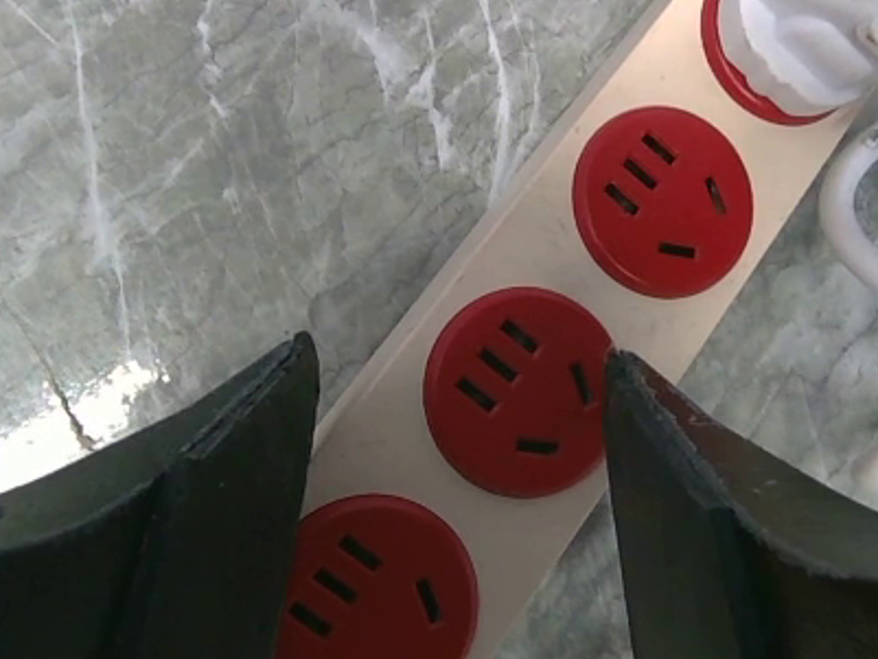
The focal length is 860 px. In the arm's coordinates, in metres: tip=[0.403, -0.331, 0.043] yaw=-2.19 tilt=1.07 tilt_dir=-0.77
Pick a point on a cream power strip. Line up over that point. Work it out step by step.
Cream power strip: at (456, 478)
Where the gripper would land: (460, 365)
Offset right in the image ~ 0.000 m
Offset up in the image ~ -0.019 m
Image right, in the arm's axes = (cos(yaw), sin(yaw)) = (cos(-2.19), sin(-2.19)) = (-0.580, -0.814)
Image up, in the arm's axes = (-sin(yaw), cos(yaw)) = (0.814, -0.580)
Move = offset right * image right + offset up * image up = 0.000 * (-0.580, -0.814) + (-0.019) * (0.814, -0.580) = (-0.015, 0.011) m
Goal = tip + move = (0.403, -0.331) + (-0.015, 0.011) = (0.388, -0.320) m
Length of the move = sqrt((-0.015)**2 + 0.011**2) = 0.019 m
Already lined up (within 0.02 m)? 0.019 < 0.02, so yes
